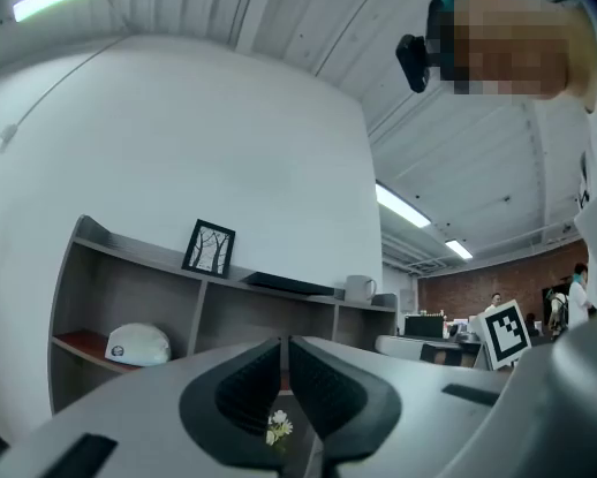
how about the surface at x=375, y=224, is it farther than 500 millimeters from the camera
(Y/N) -> Y.
Guess how far the surface at x=216, y=209 is from the lens. In mm, please. A rough figure will do. -> 493 millimeters.
Need depth of the surface at x=415, y=190 from the camera. In mm, please. A rough figure will do. -> 2235 millimeters.
Could you tell me how far apart the surface at x=363, y=176 and the surface at x=424, y=271 really are in mm? A rough figure will do. -> 4881 millimeters.
From where this photo was taken, how far away is the surface at x=363, y=176 in mm? A rough figure will do. -> 888 millimeters.
Please compare the surface at x=424, y=271 and the surface at x=308, y=241 and say which is nearer to the camera. -> The surface at x=308, y=241.
Tell me the distance from the viewpoint to the surface at x=410, y=153. In mm, please. A rough figure will do. -> 1727 millimeters.
How much distance lies between the surface at x=308, y=241 and the surface at x=415, y=190, point to point in mm? A rough figure will do. -> 2436 millimeters.
